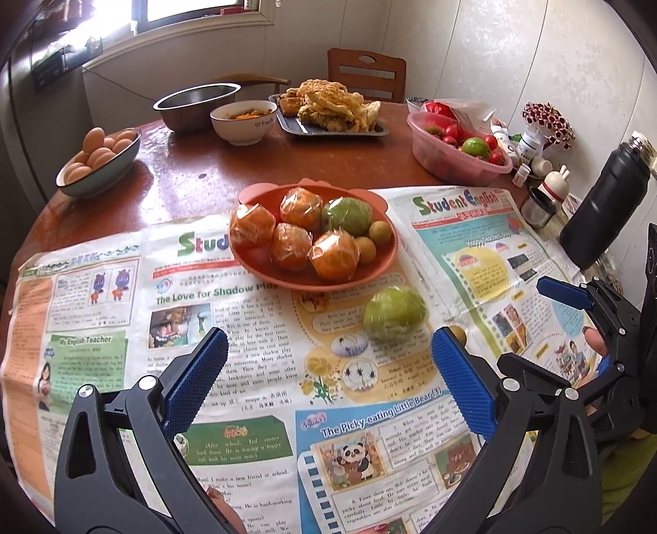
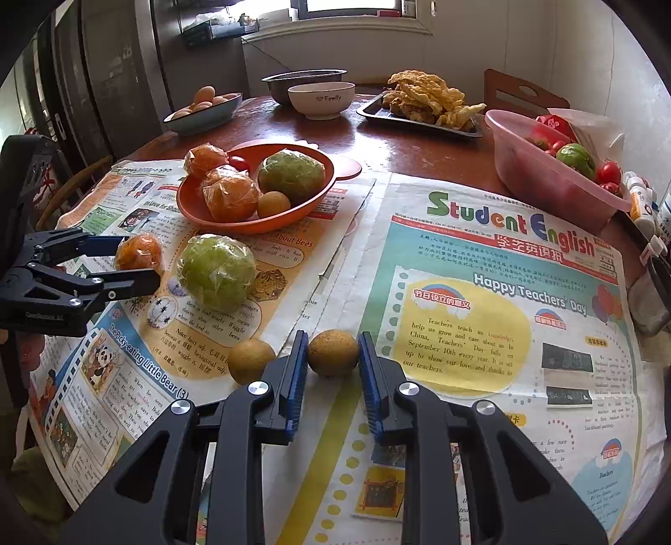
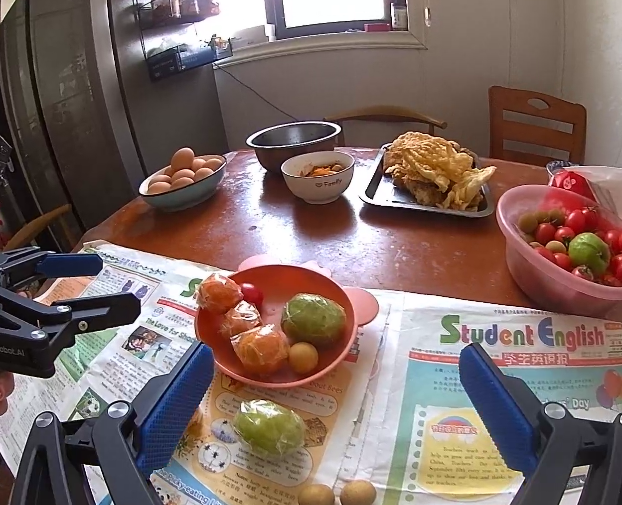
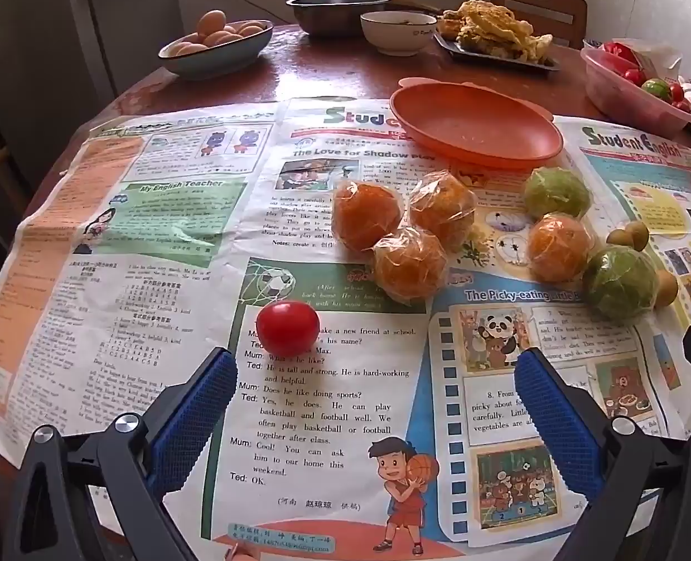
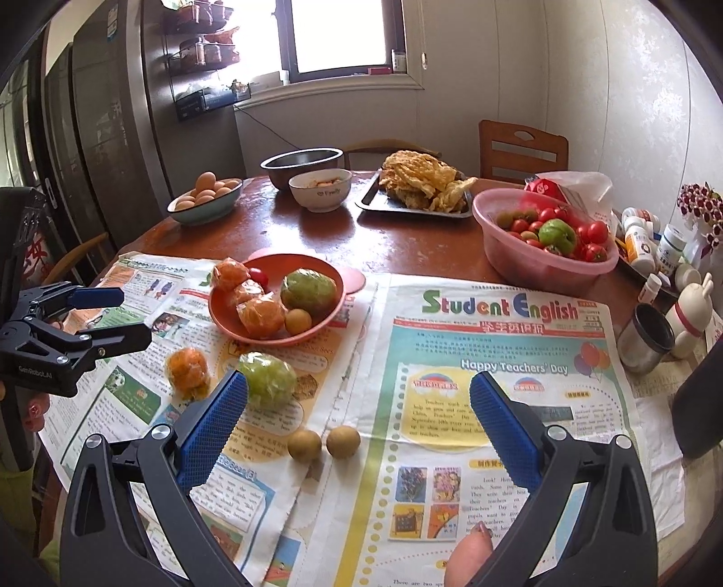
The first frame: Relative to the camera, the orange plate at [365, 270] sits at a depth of 0.223 m.
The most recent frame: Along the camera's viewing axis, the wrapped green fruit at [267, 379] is 0.186 m out.
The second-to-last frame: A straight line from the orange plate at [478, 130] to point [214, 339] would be 0.281 m long.
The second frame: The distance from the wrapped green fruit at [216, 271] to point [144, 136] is 1.045 m.
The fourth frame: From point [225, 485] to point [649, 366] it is 0.244 m.
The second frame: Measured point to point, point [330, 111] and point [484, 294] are 0.363 m apart.
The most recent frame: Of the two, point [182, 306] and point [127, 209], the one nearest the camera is point [182, 306].
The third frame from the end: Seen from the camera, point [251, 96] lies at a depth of 1.220 m.
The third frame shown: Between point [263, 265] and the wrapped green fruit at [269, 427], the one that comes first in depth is the wrapped green fruit at [269, 427].
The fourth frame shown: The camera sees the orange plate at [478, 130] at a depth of 0.283 m.
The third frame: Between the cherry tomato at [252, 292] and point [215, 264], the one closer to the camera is the cherry tomato at [252, 292].
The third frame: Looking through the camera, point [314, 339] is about 0.243 m away.
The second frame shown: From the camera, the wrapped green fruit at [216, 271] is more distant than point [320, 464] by 0.032 m.
